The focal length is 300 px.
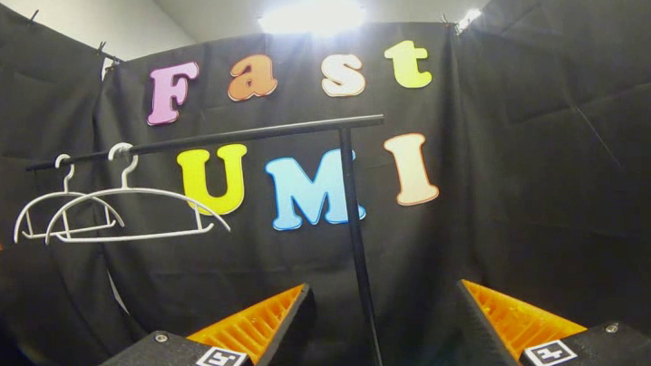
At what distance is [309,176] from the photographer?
3.592 feet

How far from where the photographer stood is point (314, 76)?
45.58 inches

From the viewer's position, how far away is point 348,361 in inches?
36.72

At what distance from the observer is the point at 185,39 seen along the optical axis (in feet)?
9.40

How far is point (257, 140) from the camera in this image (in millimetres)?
1155

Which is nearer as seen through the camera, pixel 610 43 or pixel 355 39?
pixel 610 43

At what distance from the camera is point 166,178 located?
1145 mm

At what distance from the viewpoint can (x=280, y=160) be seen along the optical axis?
111.5 centimetres

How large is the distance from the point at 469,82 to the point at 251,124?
91.2 cm

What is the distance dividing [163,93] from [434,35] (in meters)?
1.36

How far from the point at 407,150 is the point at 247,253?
756mm

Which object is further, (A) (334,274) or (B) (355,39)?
(B) (355,39)

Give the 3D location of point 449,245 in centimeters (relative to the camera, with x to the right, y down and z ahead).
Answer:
(45.7, 27.8, 100.6)

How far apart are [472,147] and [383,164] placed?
349 millimetres

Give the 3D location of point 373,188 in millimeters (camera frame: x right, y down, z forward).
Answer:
(173, 26, 1052)

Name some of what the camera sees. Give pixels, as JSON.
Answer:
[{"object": "hangers", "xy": [118, 215]}]

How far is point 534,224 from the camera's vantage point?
2.145ft

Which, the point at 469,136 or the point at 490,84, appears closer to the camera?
the point at 490,84
